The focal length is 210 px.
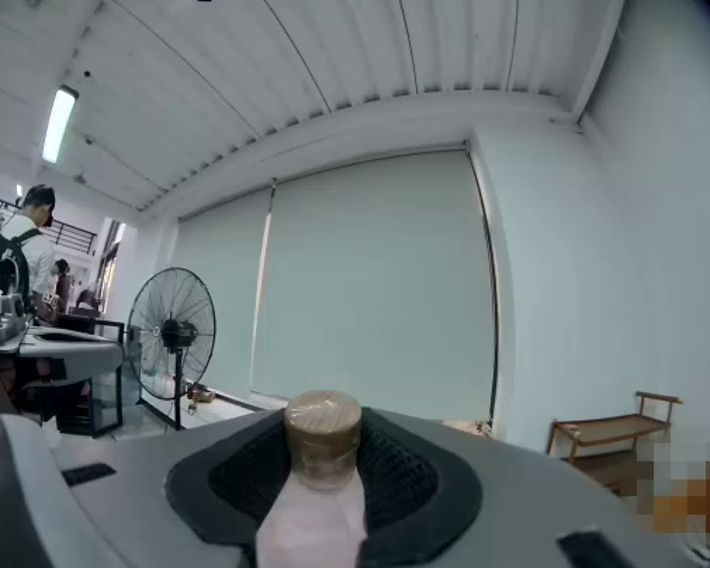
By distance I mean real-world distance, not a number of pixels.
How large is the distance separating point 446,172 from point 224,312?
2.267m

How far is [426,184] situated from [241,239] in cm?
175.2

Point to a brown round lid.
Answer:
(324, 429)

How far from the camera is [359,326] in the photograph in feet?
4.600

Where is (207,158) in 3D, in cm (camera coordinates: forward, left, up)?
(192.3, 163.3, 149.6)

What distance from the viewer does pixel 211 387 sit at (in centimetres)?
162.1

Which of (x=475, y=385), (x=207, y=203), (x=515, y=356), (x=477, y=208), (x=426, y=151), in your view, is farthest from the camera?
(x=207, y=203)

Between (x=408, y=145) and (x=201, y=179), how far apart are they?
2.270 metres

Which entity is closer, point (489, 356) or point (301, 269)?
point (489, 356)

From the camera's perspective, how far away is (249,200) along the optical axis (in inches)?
81.02

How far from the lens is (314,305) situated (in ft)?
5.005

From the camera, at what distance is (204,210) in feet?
7.645

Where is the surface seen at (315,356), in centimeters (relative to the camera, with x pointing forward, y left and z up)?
(142.2, 27.2, -51.1)

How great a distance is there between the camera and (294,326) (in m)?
1.524

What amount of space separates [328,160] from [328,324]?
57.48 inches

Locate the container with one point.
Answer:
[312, 516]

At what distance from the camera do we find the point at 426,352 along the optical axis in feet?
4.114

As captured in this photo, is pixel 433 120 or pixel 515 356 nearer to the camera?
pixel 515 356

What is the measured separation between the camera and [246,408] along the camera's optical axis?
1.511 metres
